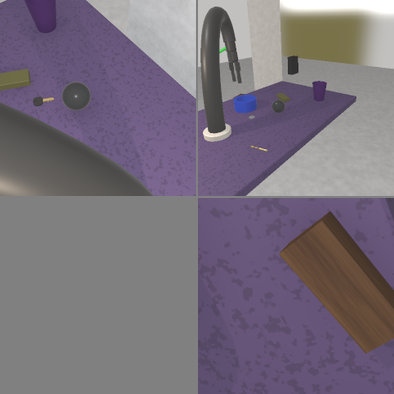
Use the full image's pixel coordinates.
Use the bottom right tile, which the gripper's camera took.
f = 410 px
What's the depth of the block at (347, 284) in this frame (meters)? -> around 0.181 m
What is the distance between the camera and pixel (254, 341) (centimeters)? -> around 23.3 cm
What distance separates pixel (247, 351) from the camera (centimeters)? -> around 23.8 cm
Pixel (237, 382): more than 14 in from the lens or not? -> no
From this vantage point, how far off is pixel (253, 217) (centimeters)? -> around 19.7 cm
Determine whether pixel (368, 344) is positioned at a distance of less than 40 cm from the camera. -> yes
